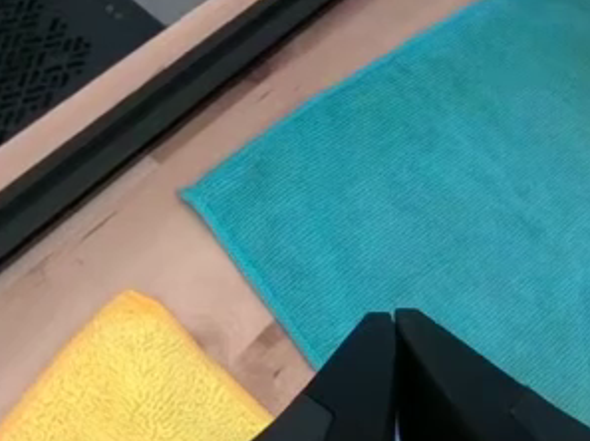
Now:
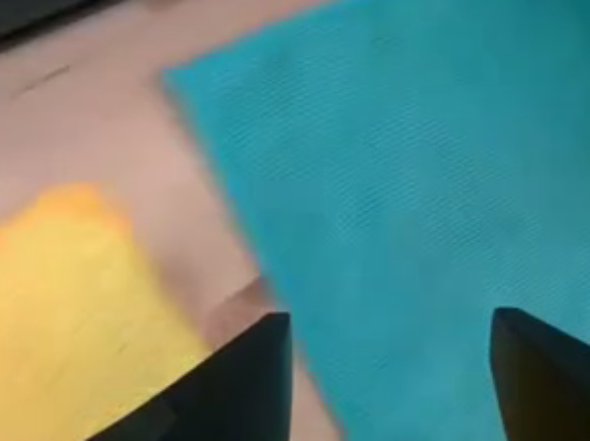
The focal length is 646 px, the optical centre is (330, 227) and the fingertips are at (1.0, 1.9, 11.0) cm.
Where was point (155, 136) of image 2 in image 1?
[185, 237]
